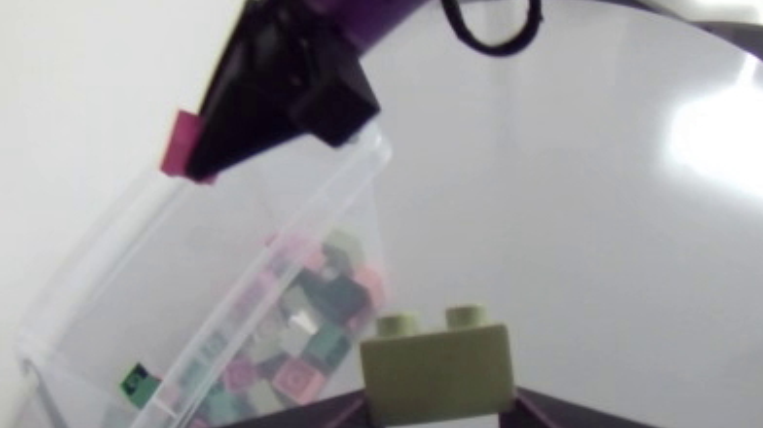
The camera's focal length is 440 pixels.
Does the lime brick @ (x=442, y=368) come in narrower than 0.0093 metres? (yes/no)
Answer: No.
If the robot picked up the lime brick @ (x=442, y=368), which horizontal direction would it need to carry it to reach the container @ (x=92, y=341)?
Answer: Left.
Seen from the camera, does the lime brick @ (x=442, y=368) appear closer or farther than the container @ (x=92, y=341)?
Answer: Closer.
